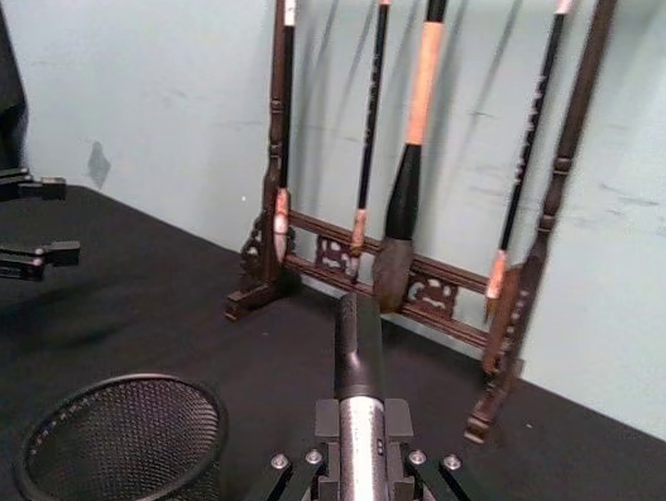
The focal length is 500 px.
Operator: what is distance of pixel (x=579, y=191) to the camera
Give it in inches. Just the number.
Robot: 14.5
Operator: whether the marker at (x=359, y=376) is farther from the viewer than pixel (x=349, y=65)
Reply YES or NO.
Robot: NO
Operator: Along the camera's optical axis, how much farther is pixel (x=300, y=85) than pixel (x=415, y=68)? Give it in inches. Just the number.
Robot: 3.1
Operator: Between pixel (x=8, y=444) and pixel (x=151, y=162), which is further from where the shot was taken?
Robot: pixel (x=151, y=162)
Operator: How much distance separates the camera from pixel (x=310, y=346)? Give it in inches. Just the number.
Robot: 18.1
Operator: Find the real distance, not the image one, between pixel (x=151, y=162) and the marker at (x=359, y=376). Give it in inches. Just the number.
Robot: 24.9
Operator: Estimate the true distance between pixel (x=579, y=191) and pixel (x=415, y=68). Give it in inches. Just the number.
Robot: 6.6
